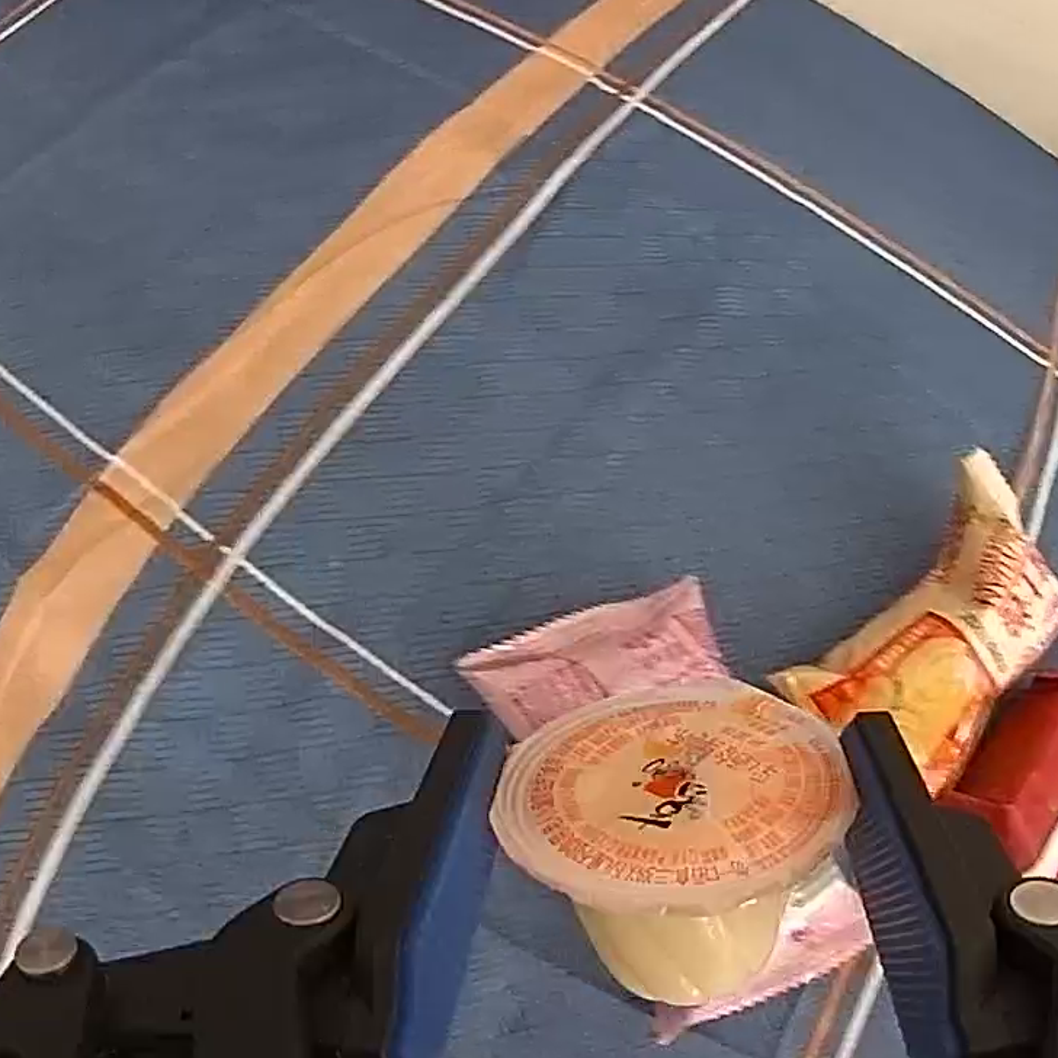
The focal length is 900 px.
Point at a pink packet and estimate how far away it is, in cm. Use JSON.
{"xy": [654, 640], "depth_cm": 20.5}
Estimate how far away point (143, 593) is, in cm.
19.5
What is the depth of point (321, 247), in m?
0.251
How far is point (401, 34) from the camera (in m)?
0.300
